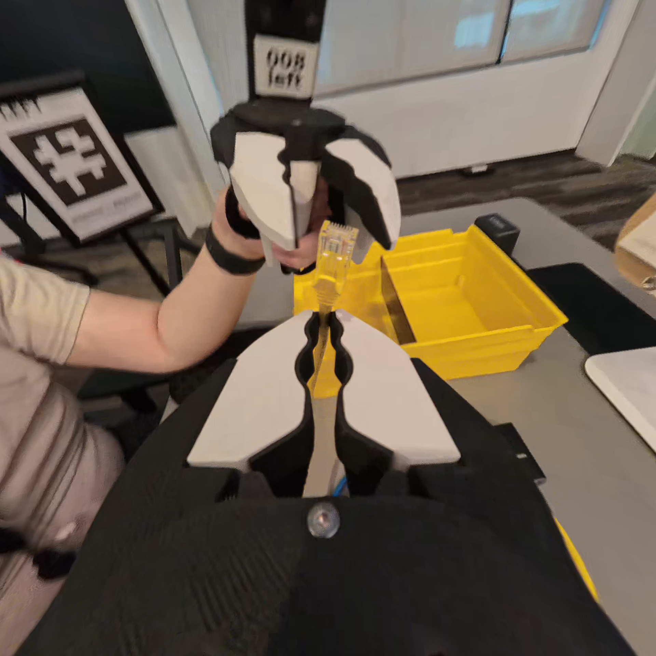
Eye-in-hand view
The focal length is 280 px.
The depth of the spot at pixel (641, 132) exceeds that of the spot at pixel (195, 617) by 2.319 metres.
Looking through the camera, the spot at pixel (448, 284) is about 0.481 metres away.
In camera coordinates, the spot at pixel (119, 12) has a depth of 0.884 metres.
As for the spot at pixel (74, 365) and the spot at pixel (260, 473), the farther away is the spot at pixel (74, 365).
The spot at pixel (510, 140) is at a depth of 2.537 metres.
